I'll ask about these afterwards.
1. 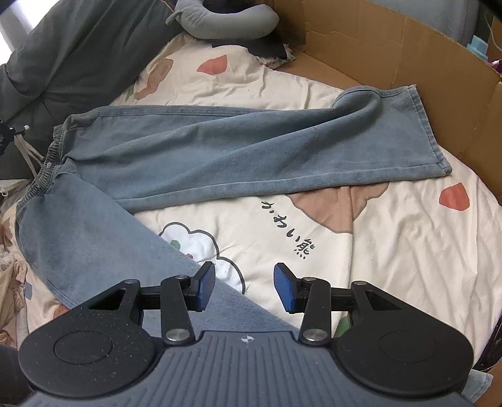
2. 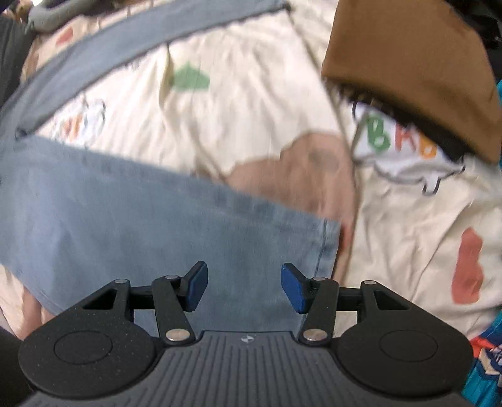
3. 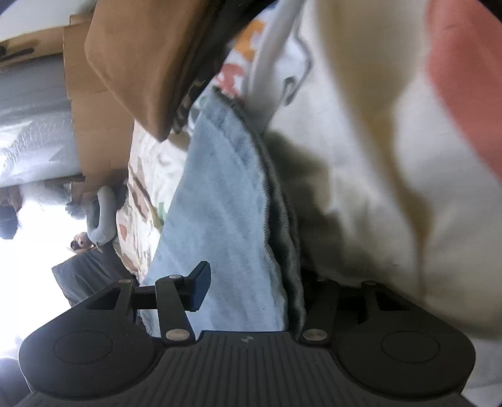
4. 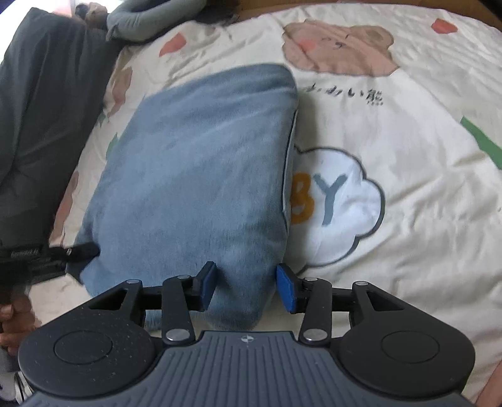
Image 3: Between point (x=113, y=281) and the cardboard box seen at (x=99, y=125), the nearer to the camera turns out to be the cardboard box seen at (x=99, y=125).
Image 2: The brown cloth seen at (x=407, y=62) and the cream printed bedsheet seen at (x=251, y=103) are 8 inches apart.
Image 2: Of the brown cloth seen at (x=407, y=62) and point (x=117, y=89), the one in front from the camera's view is the brown cloth seen at (x=407, y=62).
